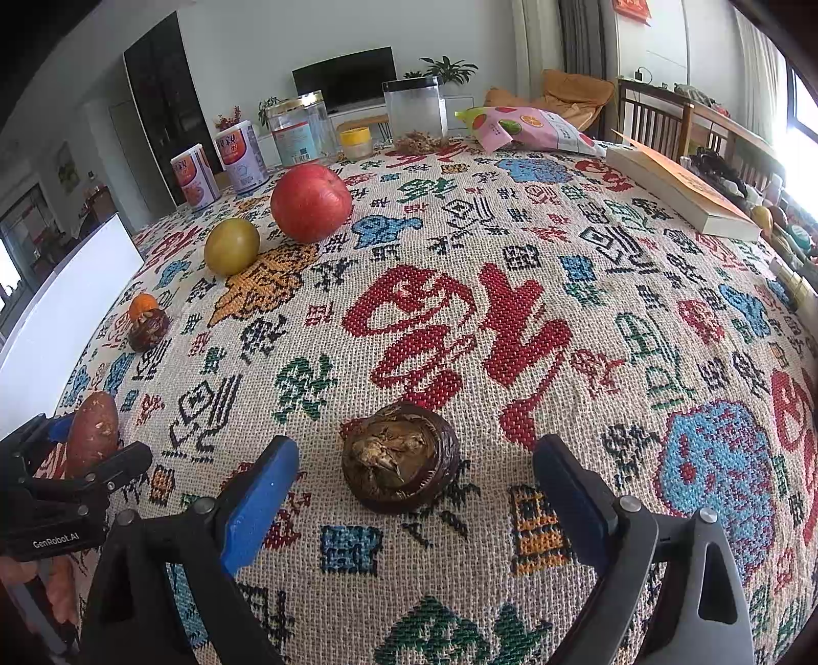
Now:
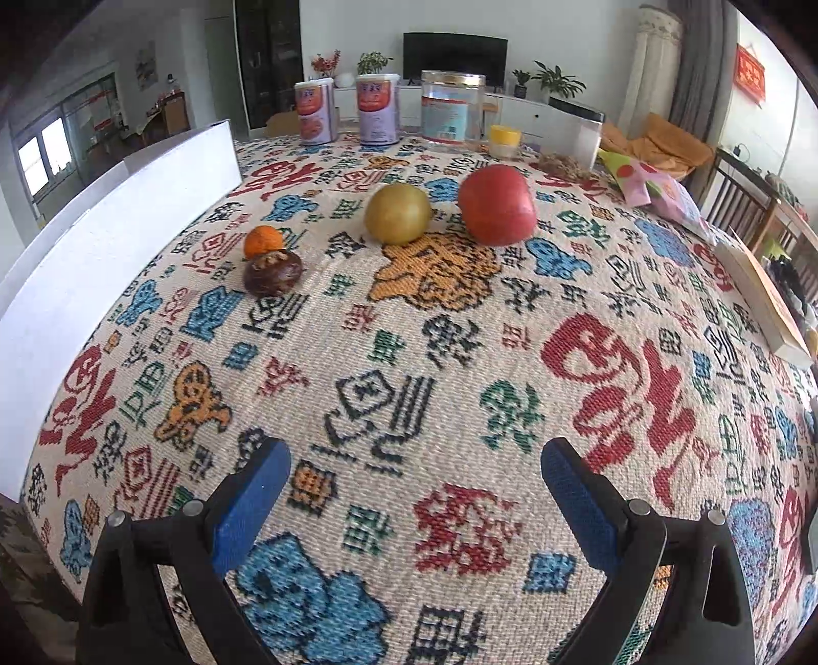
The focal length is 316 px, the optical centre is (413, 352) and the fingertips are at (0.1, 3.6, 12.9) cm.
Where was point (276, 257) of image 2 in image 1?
[144, 316]
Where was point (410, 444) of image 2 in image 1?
[219, 434]
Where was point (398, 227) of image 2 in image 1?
[224, 258]
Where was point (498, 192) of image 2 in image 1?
[290, 192]
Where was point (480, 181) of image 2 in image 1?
[279, 188]
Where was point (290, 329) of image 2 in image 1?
[158, 369]
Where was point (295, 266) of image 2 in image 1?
[158, 319]
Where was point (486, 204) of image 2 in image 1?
[286, 206]
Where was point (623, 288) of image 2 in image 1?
[462, 226]
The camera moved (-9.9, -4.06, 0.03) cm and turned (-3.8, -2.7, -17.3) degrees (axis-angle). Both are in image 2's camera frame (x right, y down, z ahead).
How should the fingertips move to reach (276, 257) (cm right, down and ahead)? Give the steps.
Same point in image 1: (144, 316)
Lens distortion: too large to triangulate
Estimated depth ≈ 19.5 cm
Right of the camera ≈ -9.4 cm
Down from the camera ≈ -6.5 cm
Offset = (right, down, depth) − fingertips = (-9.4, -6.5, 19.5) − (0.1, 3.6, 12.9) = (-9.5, -10.1, 6.6) cm
Between the fingers? no
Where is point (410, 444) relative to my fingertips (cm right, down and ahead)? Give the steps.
Same point in image 1: (219, 434)
Lens distortion: too large to triangulate
Estimated depth ≈ 14.3 cm
Right of the camera ≈ -0.2 cm
Down from the camera ≈ 4.3 cm
Offset = (right, down, depth) − fingertips = (-0.2, 4.3, 14.3) − (0.1, 3.6, 12.9) = (-0.3, 0.7, 1.4) cm
Between the fingers? maybe
